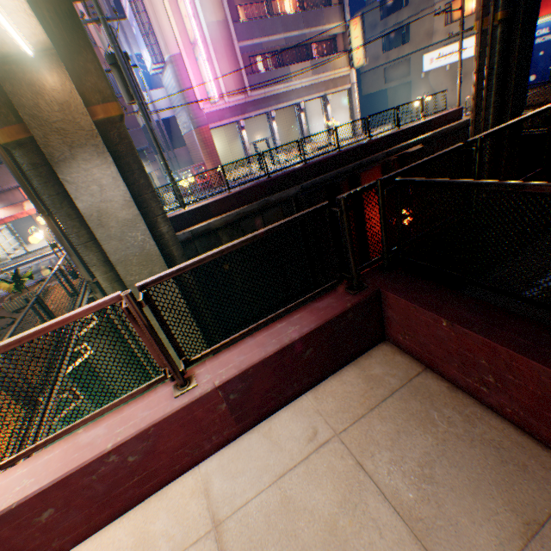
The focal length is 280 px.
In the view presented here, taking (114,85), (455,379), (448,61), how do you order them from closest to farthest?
(455,379)
(114,85)
(448,61)

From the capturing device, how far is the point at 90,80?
25.5 ft

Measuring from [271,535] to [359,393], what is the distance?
172 centimetres

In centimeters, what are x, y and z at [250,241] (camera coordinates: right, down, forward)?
(-27, -38, 308)

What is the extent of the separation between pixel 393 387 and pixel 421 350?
0.60m

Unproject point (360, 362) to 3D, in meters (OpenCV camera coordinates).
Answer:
(1.20, 1.24, 3.90)

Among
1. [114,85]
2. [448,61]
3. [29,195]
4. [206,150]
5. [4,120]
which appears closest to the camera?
[4,120]

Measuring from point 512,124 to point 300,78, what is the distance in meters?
23.2

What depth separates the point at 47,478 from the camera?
8.43 ft

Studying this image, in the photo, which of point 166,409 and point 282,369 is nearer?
point 166,409

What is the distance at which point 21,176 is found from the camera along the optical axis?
8094 millimetres

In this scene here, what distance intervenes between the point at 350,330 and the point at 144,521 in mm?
3137

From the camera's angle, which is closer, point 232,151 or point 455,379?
point 455,379

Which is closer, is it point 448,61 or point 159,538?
point 159,538

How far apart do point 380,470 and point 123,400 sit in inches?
109

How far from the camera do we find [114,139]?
8.48m

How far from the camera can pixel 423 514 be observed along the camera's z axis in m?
2.38

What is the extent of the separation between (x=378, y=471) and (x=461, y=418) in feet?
3.49

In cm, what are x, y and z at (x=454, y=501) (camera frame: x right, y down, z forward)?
(155, 196, 239)

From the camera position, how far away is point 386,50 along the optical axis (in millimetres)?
32062

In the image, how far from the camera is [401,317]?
11.7ft

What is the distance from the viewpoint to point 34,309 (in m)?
6.67

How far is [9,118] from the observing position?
7.30m
